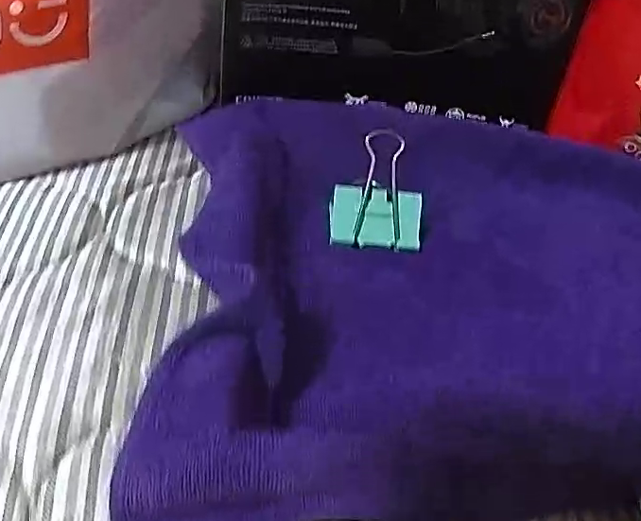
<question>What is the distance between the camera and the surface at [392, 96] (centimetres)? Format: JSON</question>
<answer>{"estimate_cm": 34.7}</answer>
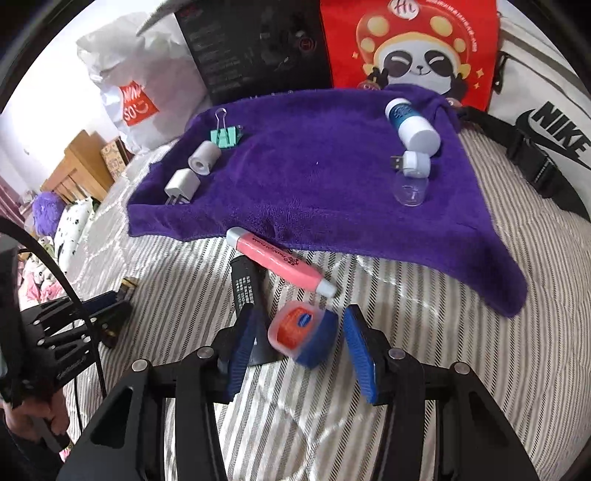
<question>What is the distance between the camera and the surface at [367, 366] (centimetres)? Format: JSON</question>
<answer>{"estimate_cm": 7.2}</answer>
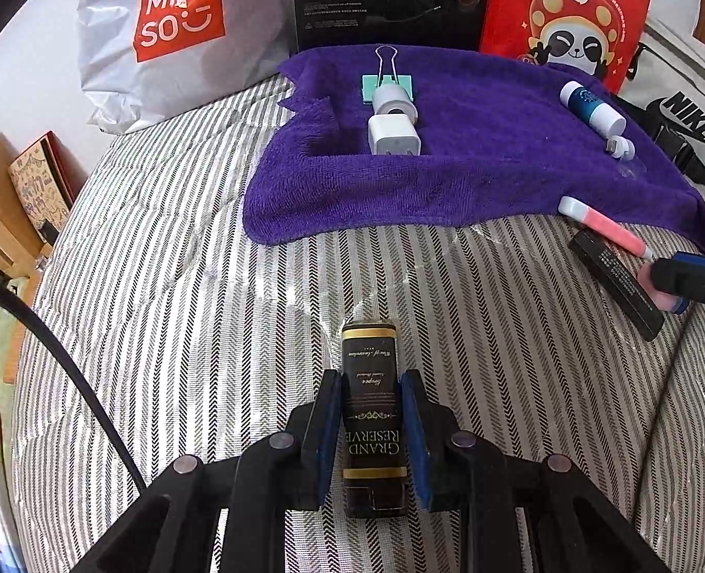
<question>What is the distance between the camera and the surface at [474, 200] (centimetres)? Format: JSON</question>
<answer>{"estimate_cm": 15.4}</answer>
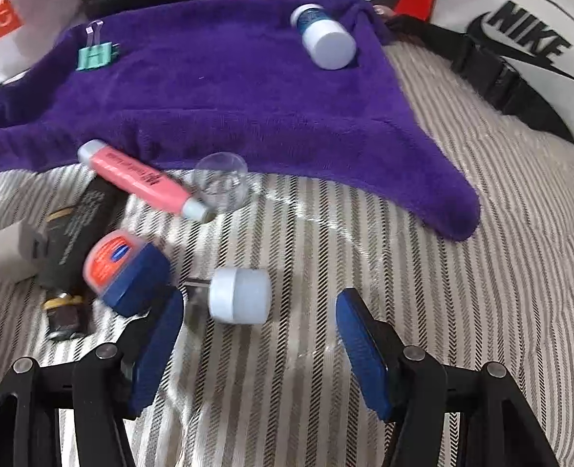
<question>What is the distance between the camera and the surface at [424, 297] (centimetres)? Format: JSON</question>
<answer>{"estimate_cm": 13.0}</answer>
